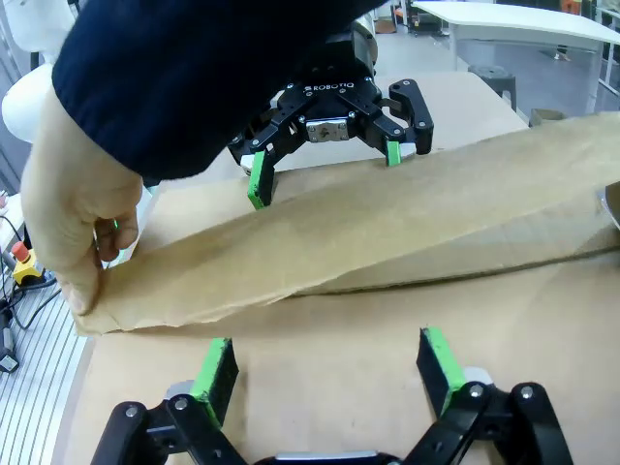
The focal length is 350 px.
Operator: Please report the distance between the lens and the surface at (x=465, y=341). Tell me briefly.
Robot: Maybe 23.1 cm.
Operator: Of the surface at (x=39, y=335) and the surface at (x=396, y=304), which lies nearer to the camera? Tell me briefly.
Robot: The surface at (x=396, y=304) is closest.
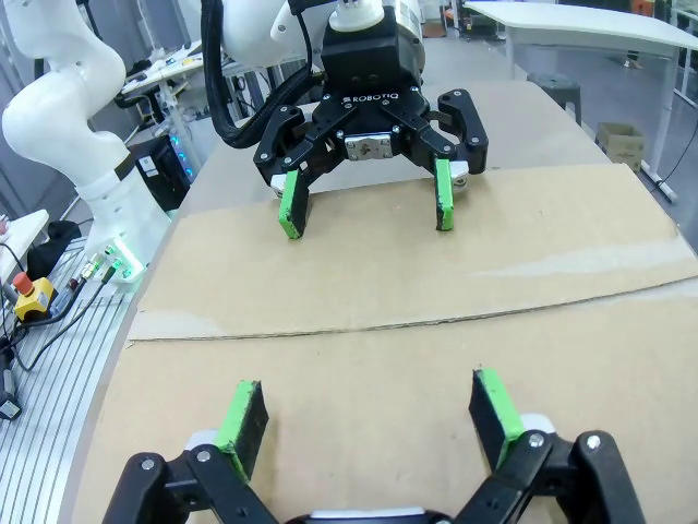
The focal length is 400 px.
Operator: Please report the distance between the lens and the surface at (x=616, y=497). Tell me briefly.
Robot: Maybe 7.5 cm.
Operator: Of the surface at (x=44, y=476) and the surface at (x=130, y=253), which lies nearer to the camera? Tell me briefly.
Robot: The surface at (x=44, y=476) is closest.
